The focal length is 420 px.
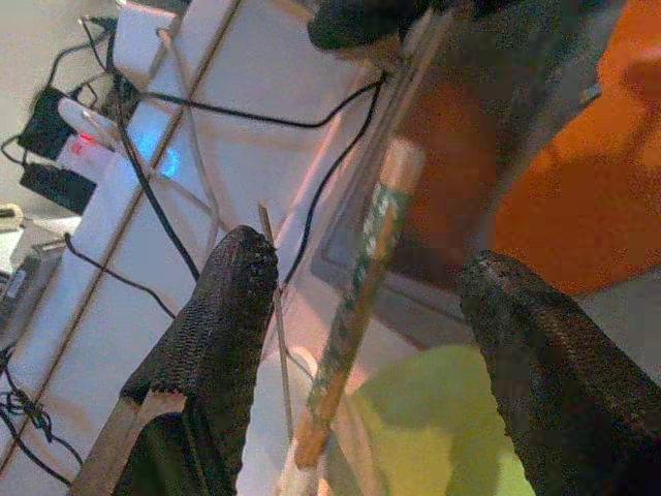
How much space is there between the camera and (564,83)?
1.572ft

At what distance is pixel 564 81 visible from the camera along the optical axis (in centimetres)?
48.0

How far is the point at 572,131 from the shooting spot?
394mm

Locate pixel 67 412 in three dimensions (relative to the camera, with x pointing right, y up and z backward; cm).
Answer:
(-30.6, -18.4, -47.6)

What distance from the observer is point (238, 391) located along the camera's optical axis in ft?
0.239

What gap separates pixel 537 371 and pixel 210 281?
6.1 centimetres

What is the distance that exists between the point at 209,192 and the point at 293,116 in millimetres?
139

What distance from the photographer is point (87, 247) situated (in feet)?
1.458

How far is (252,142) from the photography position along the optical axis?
499 millimetres

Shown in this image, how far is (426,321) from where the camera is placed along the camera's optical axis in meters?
0.233

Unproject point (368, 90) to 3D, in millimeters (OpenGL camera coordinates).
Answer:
(41, 202, -524)

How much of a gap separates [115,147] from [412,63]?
34.3 centimetres

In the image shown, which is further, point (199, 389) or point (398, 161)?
point (398, 161)

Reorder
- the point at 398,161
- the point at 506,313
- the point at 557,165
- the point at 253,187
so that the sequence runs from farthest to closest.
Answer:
the point at 253,187
the point at 557,165
the point at 398,161
the point at 506,313

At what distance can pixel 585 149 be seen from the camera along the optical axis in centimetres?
37.2

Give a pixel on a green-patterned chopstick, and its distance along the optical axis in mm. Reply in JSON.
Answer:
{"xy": [356, 300], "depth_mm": 135}

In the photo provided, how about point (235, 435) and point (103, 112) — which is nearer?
point (235, 435)

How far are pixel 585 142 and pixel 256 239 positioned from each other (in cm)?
38.3
